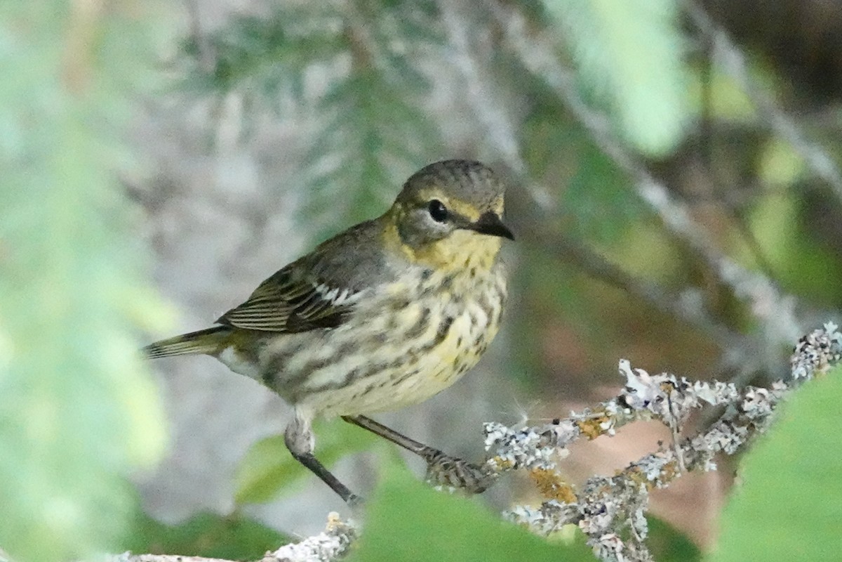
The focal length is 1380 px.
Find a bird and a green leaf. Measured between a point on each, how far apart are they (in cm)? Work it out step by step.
Bird: pixel (375, 316), depth ≈ 36.8 cm
Green leaf: pixel (285, 468), depth ≈ 33.1 cm
Difference in the image plane ≈ 4.1 cm
Depth difference = 36.8 - 33.1 = 3.7 cm
Distance = sqrt(difference in the image plane^2 + depth difference^2) = sqrt(4.1^2 + 3.7^2) = 5.5 cm
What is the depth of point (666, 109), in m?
0.22
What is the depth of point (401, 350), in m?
0.36
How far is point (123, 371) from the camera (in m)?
0.20
